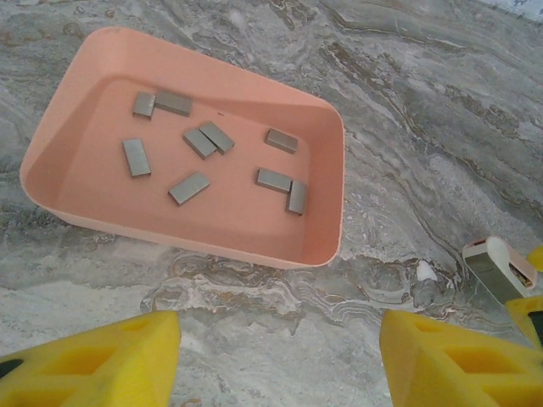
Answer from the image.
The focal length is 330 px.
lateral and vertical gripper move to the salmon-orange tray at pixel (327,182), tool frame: right by 0.03 m; down by 0.02 m
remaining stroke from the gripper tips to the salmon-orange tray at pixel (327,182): 0.16 m
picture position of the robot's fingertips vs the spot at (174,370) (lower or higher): higher
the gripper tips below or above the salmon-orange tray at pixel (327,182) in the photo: below
